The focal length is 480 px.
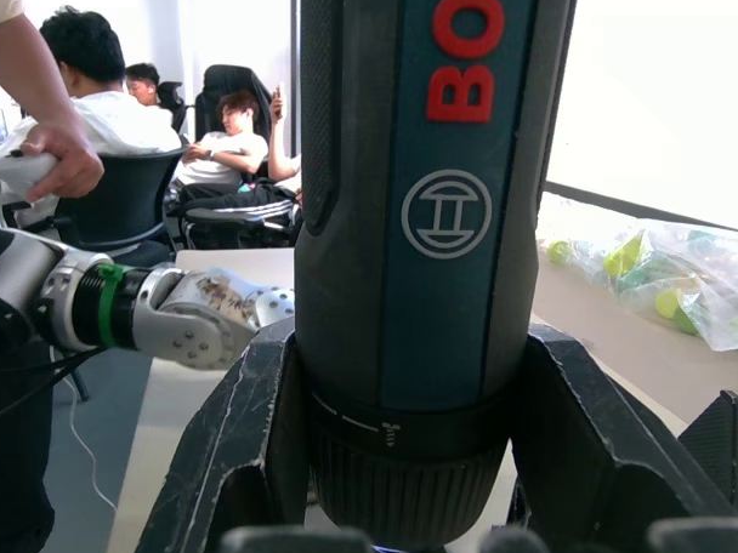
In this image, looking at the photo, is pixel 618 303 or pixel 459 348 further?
pixel 618 303

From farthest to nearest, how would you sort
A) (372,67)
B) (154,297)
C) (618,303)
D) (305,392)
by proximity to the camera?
(618,303)
(154,297)
(305,392)
(372,67)

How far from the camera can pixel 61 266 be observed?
0.304 metres

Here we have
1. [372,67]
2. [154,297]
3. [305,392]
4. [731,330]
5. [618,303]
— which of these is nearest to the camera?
[372,67]

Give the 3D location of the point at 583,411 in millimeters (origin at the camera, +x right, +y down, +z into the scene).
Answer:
(28, 18, 62)

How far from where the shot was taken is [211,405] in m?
0.065

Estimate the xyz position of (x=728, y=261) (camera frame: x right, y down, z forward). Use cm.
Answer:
(42.3, -1.8, 55.3)

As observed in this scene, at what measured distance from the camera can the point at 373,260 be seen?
0.206 feet

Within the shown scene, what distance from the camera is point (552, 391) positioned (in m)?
0.070

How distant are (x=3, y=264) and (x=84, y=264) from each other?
42mm

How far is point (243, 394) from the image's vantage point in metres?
0.066

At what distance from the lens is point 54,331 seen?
0.972 feet

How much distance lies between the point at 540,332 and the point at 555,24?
47mm

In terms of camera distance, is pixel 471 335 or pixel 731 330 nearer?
pixel 471 335

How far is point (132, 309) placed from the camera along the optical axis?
0.295 m

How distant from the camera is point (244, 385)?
2.69 inches

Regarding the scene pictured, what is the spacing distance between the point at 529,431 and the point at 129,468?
28.5cm

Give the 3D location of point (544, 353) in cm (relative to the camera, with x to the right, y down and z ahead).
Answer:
(2.8, 1.2, 7.4)

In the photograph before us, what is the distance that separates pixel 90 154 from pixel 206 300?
39.8 centimetres

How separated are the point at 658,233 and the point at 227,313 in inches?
22.74

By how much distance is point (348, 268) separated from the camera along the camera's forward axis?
2.54 inches

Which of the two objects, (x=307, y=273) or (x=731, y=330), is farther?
(x=731, y=330)
